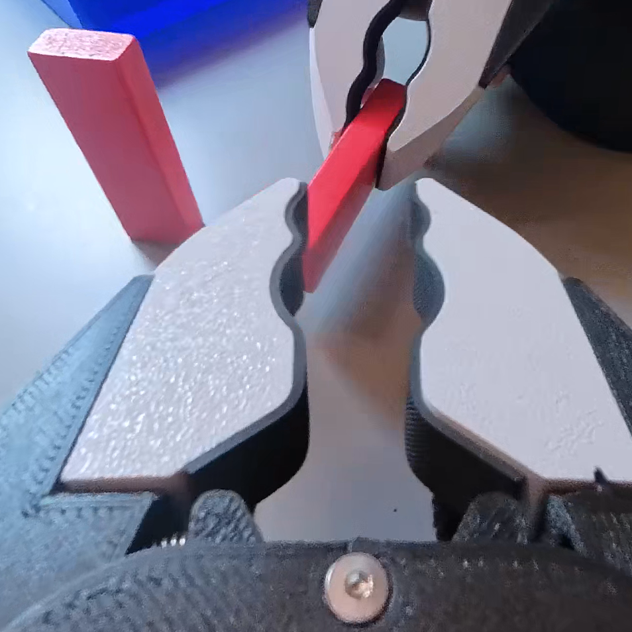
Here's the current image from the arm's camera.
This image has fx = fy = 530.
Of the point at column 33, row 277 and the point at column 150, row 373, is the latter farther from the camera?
Nope.
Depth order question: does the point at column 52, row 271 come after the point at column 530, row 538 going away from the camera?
Yep.
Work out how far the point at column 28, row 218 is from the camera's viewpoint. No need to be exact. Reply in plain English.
Depth: 24 cm.
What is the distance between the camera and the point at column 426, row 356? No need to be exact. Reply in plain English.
It's about 8 cm away.
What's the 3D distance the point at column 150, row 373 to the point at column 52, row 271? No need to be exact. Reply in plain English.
It's about 17 cm.
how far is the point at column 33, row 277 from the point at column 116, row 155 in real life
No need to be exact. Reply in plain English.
Approximately 7 cm.
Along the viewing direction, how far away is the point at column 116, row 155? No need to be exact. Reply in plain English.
About 19 cm.
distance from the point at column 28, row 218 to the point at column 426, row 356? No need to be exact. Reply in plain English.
22 cm
